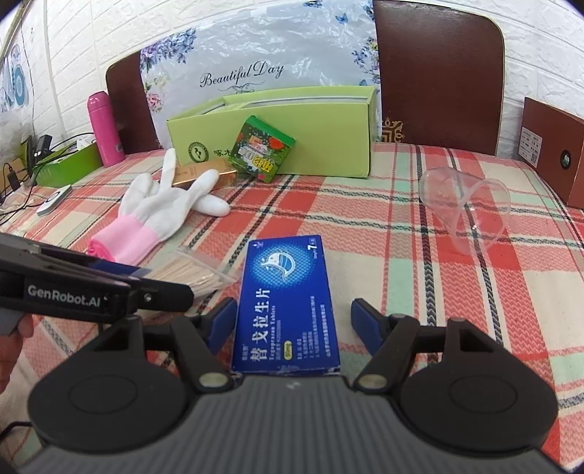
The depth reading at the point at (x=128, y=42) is 42 cm.
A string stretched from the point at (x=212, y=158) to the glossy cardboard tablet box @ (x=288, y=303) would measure 27 cm.
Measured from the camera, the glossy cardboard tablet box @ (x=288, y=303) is 14 cm away.
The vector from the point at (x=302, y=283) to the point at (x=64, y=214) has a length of 46 cm.
